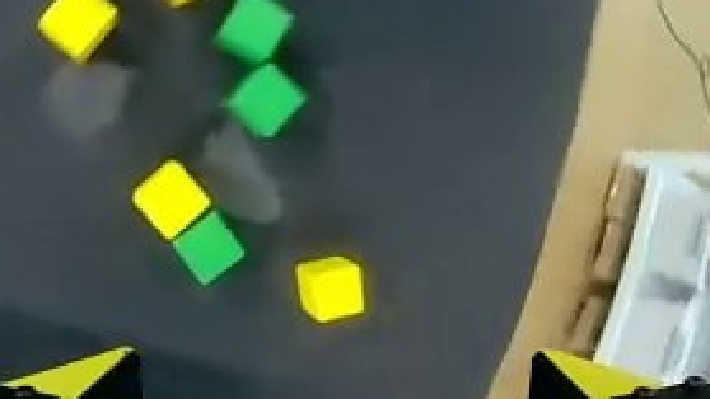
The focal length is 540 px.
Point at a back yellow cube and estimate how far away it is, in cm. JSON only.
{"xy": [332, 285], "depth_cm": 31.2}
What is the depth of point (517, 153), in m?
0.397
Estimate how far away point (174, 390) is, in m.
0.303
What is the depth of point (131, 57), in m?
0.285
